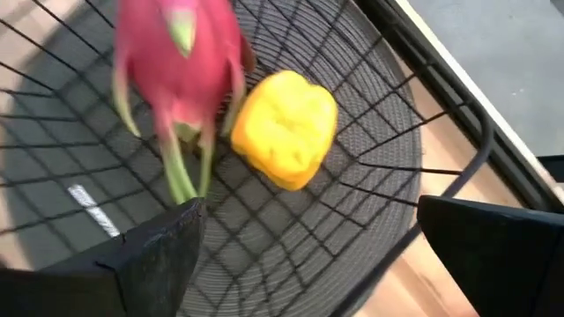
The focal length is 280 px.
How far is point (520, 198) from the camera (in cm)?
28.5
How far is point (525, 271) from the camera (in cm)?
6.5
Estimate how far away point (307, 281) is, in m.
0.260
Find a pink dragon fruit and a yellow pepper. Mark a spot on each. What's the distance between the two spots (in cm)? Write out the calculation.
Pink dragon fruit: at (185, 55), depth ≈ 18.1 cm
Yellow pepper: at (283, 135), depth ≈ 19.9 cm
Offset across the image ≈ 8.0 cm
Depth offset = 19.9 - 18.1 = 1.8 cm
Distance = sqrt(offset across the image^2 + depth offset^2) = sqrt(8.0^2 + 1.8^2) = 8.2 cm
